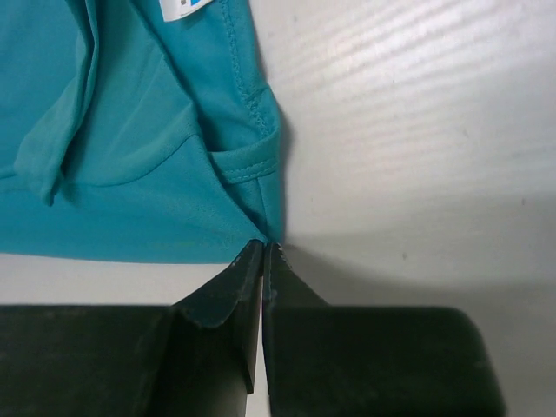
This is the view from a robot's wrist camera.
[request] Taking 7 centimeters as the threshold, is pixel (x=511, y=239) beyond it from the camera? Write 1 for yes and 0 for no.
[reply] 1
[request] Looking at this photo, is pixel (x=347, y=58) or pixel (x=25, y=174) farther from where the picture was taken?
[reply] Pixel (x=25, y=174).
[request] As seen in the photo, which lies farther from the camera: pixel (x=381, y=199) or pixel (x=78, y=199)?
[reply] Pixel (x=78, y=199).
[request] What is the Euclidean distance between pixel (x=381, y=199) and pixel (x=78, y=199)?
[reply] About 19.5 centimeters.
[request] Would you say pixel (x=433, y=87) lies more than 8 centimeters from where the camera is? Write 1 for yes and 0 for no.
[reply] 1
